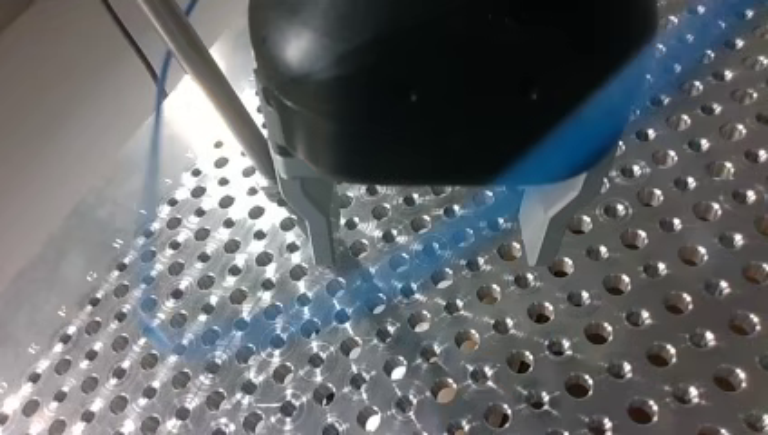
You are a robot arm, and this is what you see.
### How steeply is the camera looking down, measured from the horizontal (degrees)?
52°

